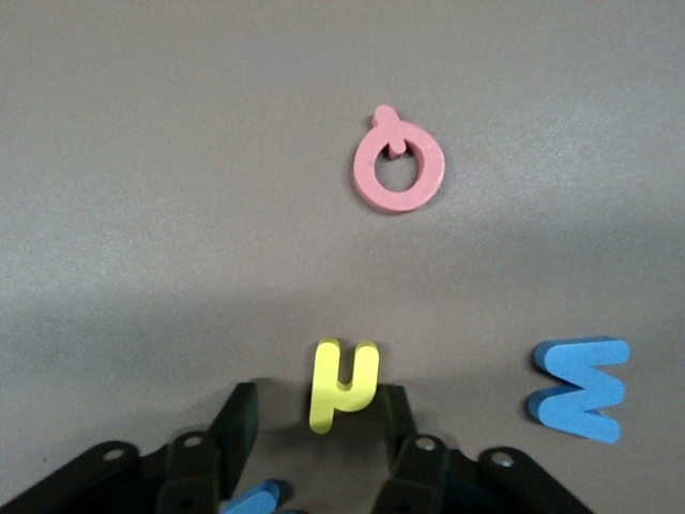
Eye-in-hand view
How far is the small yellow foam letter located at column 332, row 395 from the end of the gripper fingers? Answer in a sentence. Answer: The separation between the fingertips and the small yellow foam letter located at column 332, row 395 measures 2.0 cm.
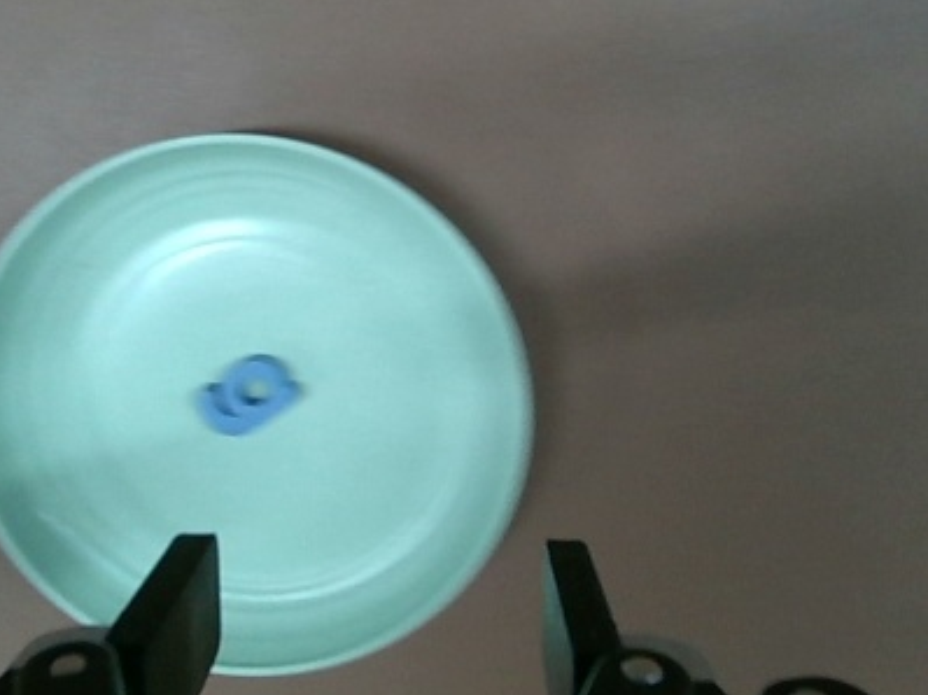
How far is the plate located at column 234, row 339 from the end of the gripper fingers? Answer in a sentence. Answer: The separation between the fingertips and the plate located at column 234, row 339 measures 18.4 cm.
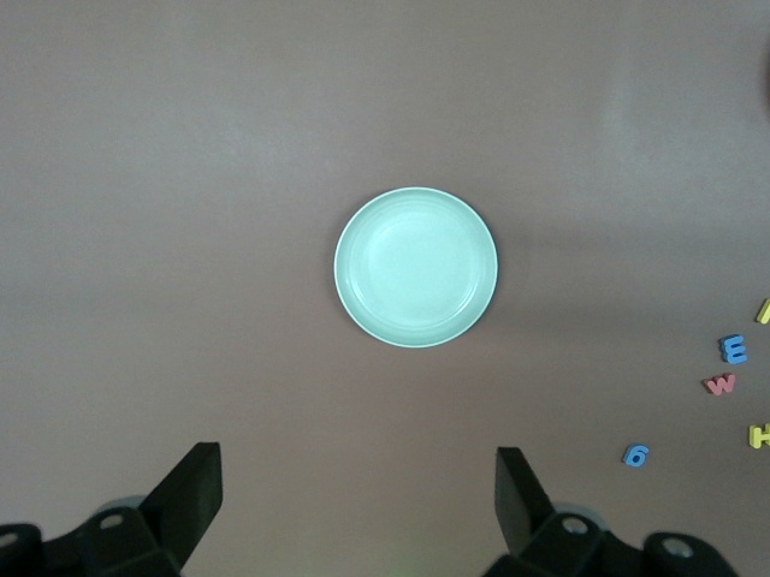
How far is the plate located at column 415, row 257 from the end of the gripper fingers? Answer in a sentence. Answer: The separation between the fingertips and the plate located at column 415, row 257 measures 44.2 cm.
